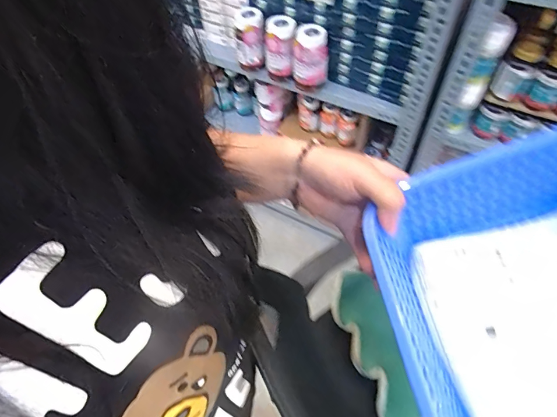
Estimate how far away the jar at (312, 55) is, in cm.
88.1
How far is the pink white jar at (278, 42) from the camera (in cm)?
89.7
